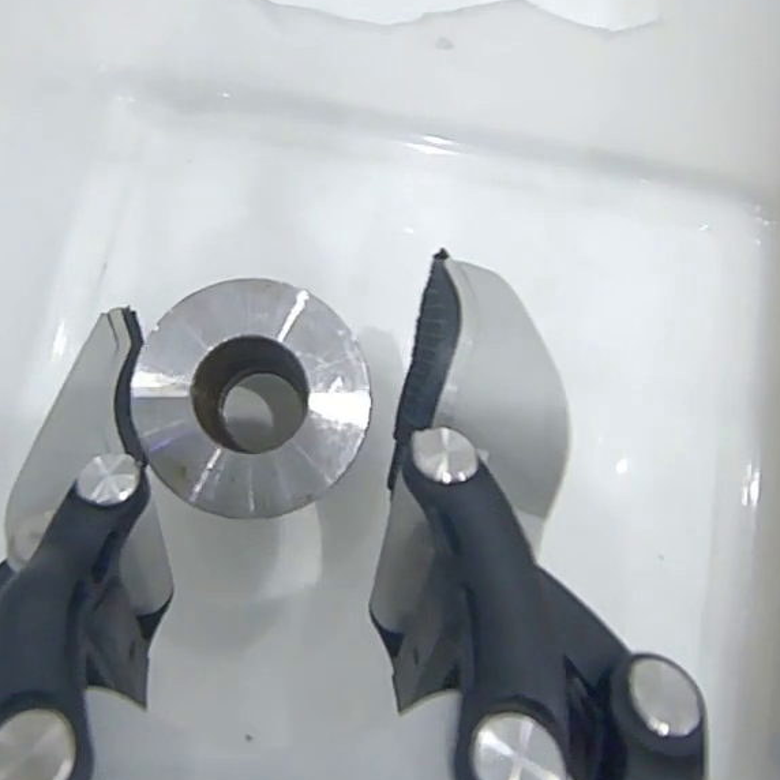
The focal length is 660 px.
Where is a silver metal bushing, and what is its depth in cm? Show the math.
Pixel: (220, 356)
Edge pixels: (208, 286), (293, 509)
Apparent span = sqrt((293 - 208)^2 + (509 - 286)^2) = 239 px
Real span ≈ 3.8 cm
Distance = focal length * real span / apparent span = 660 * 3.8 / 239 = 10.5 cm
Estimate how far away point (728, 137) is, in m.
0.144
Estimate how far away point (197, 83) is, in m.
0.164
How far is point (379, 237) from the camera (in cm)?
16.2
